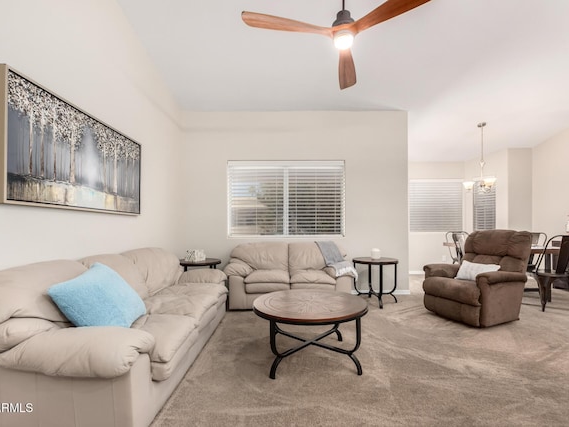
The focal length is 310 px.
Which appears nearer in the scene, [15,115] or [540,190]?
[15,115]

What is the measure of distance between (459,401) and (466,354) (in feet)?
2.71

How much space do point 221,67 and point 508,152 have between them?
6197 mm

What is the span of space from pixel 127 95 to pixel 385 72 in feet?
9.93

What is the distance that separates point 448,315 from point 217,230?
334cm

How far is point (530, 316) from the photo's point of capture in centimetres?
371

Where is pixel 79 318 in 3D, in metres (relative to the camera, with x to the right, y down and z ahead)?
(-1.16, 0.59, 1.73)

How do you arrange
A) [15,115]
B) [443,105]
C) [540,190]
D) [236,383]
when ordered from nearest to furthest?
1. [15,115]
2. [236,383]
3. [443,105]
4. [540,190]

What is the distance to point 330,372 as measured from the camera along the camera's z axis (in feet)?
7.55

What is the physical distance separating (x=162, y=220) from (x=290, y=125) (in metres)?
2.41

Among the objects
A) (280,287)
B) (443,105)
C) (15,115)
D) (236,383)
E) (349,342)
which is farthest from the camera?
(443,105)

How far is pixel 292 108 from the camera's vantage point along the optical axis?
481cm

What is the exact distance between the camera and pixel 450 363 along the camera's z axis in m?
2.47

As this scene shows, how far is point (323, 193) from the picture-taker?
16.5 feet

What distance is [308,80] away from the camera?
4.10 metres

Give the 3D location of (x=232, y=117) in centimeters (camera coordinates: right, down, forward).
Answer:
(-82, -152, 488)

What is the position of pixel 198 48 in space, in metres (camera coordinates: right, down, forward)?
(-0.98, -1.88, 3.52)

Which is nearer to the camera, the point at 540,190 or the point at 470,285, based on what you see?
the point at 470,285

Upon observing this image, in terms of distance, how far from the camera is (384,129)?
4.90 metres

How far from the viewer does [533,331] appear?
3.20 m

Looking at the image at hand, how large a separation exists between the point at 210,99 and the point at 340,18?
2.83 meters

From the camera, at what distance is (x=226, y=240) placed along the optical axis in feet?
16.0

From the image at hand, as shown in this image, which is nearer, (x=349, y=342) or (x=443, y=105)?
(x=349, y=342)
